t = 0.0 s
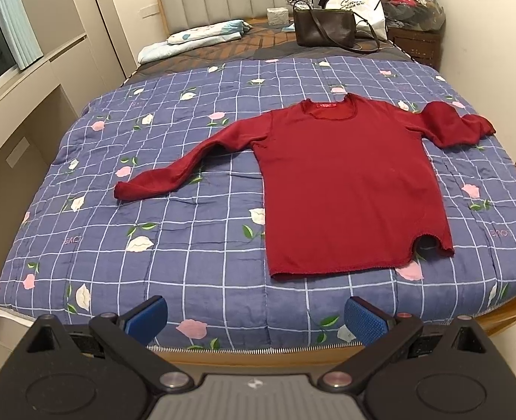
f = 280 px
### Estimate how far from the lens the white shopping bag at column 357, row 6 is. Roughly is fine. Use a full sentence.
The range from the camera to the white shopping bag at column 357, row 6 is 1195 mm.

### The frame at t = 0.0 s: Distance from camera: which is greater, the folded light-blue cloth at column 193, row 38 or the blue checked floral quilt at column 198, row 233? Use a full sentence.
Of the folded light-blue cloth at column 193, row 38 and the blue checked floral quilt at column 198, row 233, the one with the larger depth is the folded light-blue cloth.

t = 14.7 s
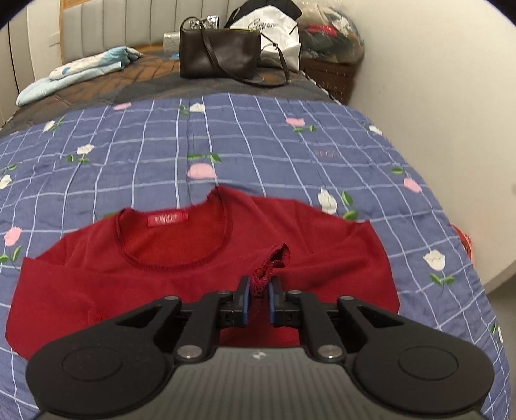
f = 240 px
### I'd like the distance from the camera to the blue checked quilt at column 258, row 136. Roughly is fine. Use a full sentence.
Seen from the camera, the blue checked quilt at column 258, row 136 lies at a depth of 455 mm.

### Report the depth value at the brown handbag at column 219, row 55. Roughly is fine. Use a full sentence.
The distance between the camera and the brown handbag at column 219, row 55 comes out to 700 mm.

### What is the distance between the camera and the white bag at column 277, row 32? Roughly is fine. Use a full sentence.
The white bag at column 277, row 32 sits 826 mm from the camera.

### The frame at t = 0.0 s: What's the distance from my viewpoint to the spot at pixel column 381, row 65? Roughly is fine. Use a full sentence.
The image puts the spot at pixel column 381, row 65 at a depth of 924 mm.

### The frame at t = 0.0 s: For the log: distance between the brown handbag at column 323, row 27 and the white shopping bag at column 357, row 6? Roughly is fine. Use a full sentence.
The real-world distance between the brown handbag at column 323, row 27 and the white shopping bag at column 357, row 6 is approximately 360 mm.

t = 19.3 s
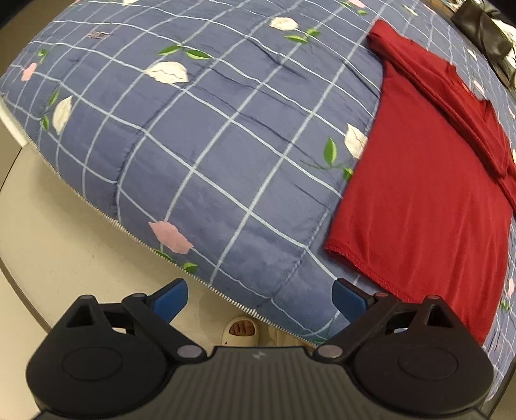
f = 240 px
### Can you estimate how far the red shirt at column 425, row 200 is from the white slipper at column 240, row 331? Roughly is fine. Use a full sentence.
The red shirt at column 425, row 200 lies at a distance from the white slipper at column 240, row 331 of about 634 mm.

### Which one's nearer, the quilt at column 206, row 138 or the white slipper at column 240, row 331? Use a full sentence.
Between the quilt at column 206, row 138 and the white slipper at column 240, row 331, the one that comes first in depth is the quilt.

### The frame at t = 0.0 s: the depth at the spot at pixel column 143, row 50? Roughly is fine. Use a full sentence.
The image puts the spot at pixel column 143, row 50 at a depth of 1452 mm.

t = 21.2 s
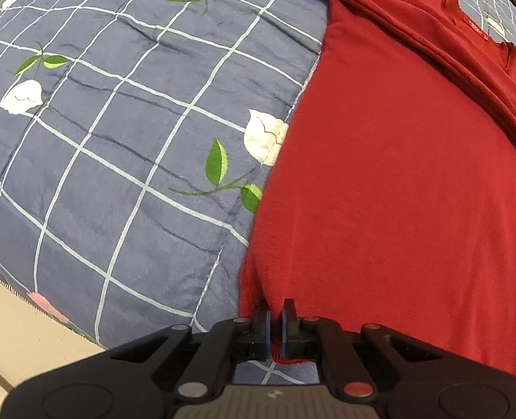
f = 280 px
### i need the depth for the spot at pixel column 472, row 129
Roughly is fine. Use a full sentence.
Along the camera's viewing axis, the spot at pixel column 472, row 129 is 229 mm out.

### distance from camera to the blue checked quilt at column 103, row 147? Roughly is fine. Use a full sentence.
Looking through the camera, the blue checked quilt at column 103, row 147 is about 192 mm away.

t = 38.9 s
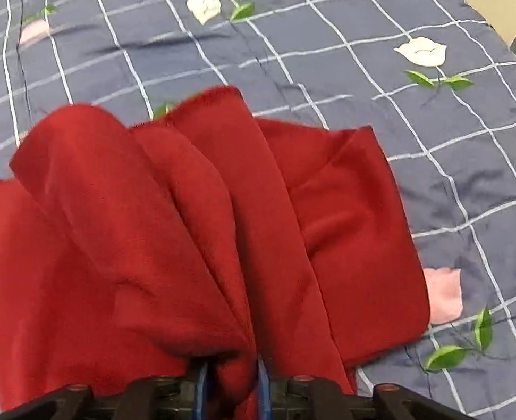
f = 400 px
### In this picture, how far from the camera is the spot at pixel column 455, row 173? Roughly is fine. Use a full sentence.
From the viewpoint of this photo, the spot at pixel column 455, row 173 is 266 mm away.

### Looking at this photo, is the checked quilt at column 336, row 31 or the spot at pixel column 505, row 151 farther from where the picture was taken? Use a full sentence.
Of the two, the checked quilt at column 336, row 31 and the spot at pixel column 505, row 151, the farther is the checked quilt at column 336, row 31.

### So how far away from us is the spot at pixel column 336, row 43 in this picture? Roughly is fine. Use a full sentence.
The estimated depth of the spot at pixel column 336, row 43 from the camera is 321 mm.

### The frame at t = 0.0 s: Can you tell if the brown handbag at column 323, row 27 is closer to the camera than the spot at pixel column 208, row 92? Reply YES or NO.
NO

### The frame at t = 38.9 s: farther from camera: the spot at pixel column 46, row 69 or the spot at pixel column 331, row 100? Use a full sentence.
Comparing the spot at pixel column 46, row 69 with the spot at pixel column 331, row 100, the object at greater depth is the spot at pixel column 46, row 69.

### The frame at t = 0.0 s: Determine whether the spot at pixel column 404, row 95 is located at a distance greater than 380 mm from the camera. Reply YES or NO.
YES

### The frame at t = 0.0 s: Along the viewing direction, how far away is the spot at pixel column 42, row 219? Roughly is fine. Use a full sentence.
From the lens, the spot at pixel column 42, row 219 is about 626 mm away.

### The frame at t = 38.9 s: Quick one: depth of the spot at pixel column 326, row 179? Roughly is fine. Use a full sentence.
Relative to the camera, the spot at pixel column 326, row 179 sits at a depth of 245 mm.

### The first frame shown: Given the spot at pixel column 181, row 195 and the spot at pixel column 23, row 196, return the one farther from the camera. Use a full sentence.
When the spot at pixel column 181, row 195 and the spot at pixel column 23, row 196 are compared by camera distance, the farther is the spot at pixel column 23, row 196.

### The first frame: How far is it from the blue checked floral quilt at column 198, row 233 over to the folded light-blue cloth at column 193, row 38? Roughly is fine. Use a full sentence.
Going straight from the blue checked floral quilt at column 198, row 233 to the folded light-blue cloth at column 193, row 38 covers 1435 mm.

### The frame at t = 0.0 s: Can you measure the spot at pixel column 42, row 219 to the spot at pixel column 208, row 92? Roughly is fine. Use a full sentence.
In the real scene, the spot at pixel column 42, row 219 and the spot at pixel column 208, row 92 are separated by 674 mm, point to point.

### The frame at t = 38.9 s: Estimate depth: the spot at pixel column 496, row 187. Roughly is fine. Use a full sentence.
The range from the camera to the spot at pixel column 496, row 187 is 258 mm.

